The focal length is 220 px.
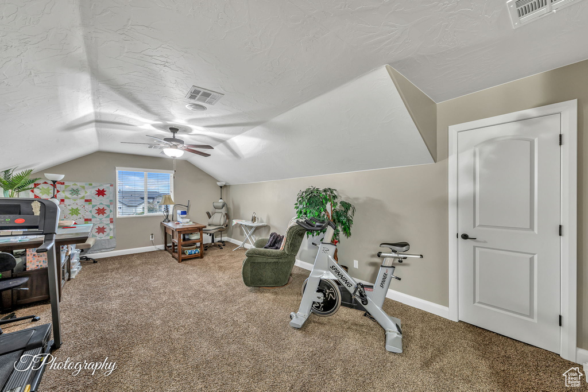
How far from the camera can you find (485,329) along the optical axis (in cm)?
220

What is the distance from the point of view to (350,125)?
257 centimetres

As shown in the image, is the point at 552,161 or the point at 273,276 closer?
the point at 552,161

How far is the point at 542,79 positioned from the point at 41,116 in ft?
14.8

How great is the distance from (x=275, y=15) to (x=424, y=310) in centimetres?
316

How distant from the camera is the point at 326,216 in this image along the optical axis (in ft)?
10.3

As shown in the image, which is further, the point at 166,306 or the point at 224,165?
the point at 224,165

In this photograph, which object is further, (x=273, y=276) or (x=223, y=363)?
(x=273, y=276)

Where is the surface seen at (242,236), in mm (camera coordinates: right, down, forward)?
(-1351, 1056, 5805)

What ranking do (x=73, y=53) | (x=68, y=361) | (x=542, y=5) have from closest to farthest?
1. (x=542, y=5)
2. (x=73, y=53)
3. (x=68, y=361)

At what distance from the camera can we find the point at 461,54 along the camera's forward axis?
164 cm

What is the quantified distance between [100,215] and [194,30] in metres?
5.25

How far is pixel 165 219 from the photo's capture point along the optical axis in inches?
219

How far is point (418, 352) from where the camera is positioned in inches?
74.3

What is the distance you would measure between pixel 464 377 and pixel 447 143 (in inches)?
82.6

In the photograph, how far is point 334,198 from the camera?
3.17 meters

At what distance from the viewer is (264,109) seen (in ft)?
8.65

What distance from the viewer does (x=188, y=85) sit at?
2.06 meters

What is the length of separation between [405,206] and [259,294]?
2241 millimetres

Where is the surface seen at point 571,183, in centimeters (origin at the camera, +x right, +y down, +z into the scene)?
(220, -10, 175)

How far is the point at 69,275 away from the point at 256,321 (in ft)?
11.0

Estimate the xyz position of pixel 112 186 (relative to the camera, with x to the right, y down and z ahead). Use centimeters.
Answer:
(-411, -22, 500)

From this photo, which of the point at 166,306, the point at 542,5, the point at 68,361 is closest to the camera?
the point at 542,5
